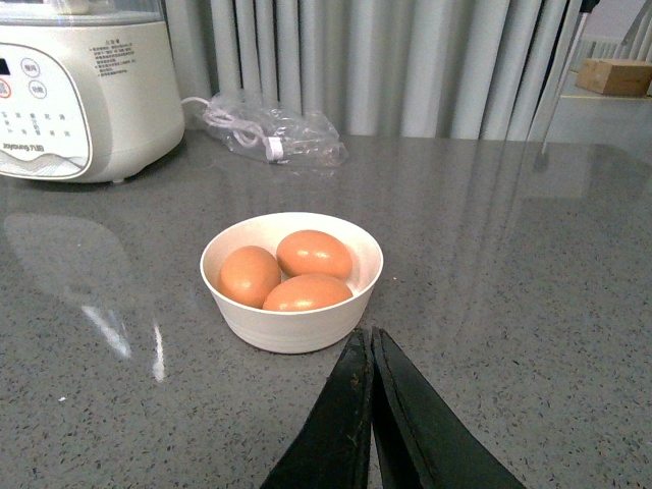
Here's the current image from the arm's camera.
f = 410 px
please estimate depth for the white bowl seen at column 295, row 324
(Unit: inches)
8.8 inches
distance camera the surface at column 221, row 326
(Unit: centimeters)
27.6 centimeters
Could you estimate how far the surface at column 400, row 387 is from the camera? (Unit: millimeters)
77 millimeters
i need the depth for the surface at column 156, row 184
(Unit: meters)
0.480 meters
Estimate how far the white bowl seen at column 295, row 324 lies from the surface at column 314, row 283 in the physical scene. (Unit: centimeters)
3.1 centimeters
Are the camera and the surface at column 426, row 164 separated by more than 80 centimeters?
no
